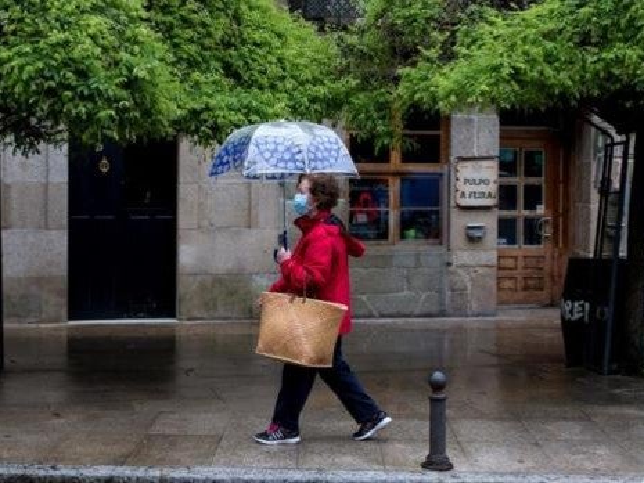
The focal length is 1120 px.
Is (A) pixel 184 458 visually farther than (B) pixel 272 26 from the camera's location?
No

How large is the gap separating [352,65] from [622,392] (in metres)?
3.86

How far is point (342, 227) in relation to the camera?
25.1ft

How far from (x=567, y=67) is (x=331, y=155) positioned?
2.06m

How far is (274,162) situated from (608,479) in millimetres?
3088

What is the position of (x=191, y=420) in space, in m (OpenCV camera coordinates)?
(-1.01, 1.38, 8.62)

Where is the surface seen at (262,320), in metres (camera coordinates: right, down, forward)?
(-0.40, 0.53, 7.55)

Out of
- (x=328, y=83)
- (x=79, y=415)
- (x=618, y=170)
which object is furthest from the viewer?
(x=618, y=170)

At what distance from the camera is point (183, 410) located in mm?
9003

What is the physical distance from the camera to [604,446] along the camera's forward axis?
7.88 metres

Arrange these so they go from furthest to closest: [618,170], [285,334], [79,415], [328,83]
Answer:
[618,170], [328,83], [79,415], [285,334]

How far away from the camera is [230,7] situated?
1032 cm

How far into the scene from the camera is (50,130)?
10.6 m

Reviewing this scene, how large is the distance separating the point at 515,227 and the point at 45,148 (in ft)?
21.8

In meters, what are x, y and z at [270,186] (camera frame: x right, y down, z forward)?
(-0.68, -0.74, 14.85)

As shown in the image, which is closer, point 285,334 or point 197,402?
point 285,334

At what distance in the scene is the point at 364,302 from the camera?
15061 millimetres

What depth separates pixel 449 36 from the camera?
9840mm

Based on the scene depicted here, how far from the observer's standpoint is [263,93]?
10.0 metres

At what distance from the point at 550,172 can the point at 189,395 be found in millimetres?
8234

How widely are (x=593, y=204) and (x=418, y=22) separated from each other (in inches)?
252

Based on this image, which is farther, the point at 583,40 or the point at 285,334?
the point at 583,40

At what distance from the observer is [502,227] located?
16008 millimetres
